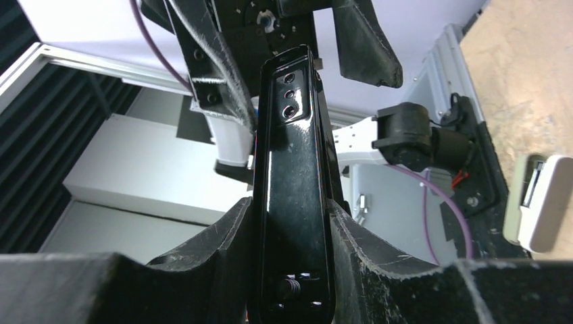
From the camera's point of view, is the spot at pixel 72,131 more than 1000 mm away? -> yes
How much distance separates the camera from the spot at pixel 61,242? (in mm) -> Close to 2525 mm.
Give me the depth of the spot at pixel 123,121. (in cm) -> Roughly 312.0 cm.
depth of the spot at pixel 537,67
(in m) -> About 0.364 m from the camera.
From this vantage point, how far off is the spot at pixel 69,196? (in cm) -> About 270.9 cm from the camera.
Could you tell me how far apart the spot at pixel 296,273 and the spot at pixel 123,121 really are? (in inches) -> That's roughly 139.5 in.
